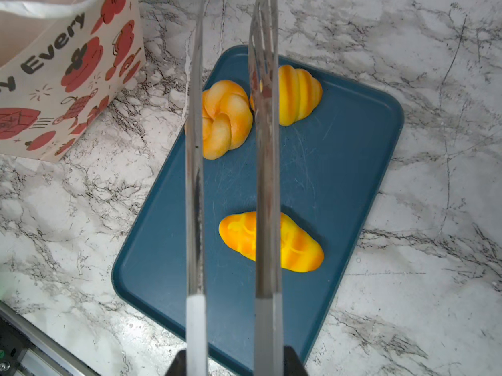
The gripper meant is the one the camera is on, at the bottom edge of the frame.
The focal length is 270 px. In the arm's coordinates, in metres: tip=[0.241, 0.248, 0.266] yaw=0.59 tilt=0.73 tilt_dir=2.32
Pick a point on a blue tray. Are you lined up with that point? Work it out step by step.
Blue tray: pixel (338, 147)
Going straight down, the gripper lands at: (263, 311)
Offset right in the image ≈ 0.104 m
Offset up in the image ≈ 0.197 m
Image right, in the arm's axes = (cos(yaw), sin(yaw)) = (cos(0.59), sin(0.59)) = (0.831, 0.556)
Image up, in the arm's axes = (-sin(yaw), cos(yaw)) = (-0.556, 0.831)
Move = offset right · image right + offset up · image up = 0.104 · (0.831, 0.556) + 0.197 · (-0.556, 0.831) = (-0.023, 0.222) m
Goal = tip + move = (0.241, 0.248) + (-0.023, 0.222) = (0.218, 0.470) m
Length of the move = √((-0.023)² + 0.222²) = 0.223 m
Lined up (within 0.02 m)? 0.223 ≥ 0.02, so no
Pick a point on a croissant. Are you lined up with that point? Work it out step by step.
Croissant: pixel (301, 92)
Going straight down, the gripper lands at: (263, 311)
Offset right in the image ≈ 0.054 m
Offset up in the image ≈ 0.250 m
Image right, in the arm's axes = (cos(yaw), sin(yaw)) = (cos(0.59), sin(0.59)) = (0.831, 0.556)
Image up, in the arm's axes = (-sin(yaw), cos(yaw)) = (-0.556, 0.831)
Move = offset right · image right + offset up · image up = 0.054 · (0.831, 0.556) + 0.250 · (-0.556, 0.831) = (-0.094, 0.238) m
Goal = tip + move = (0.241, 0.248) + (-0.094, 0.238) = (0.147, 0.486) m
Length of the move = √((-0.094)² + 0.238²) = 0.256 m
Lined up (within 0.02 m)? 0.256 ≥ 0.02, so no
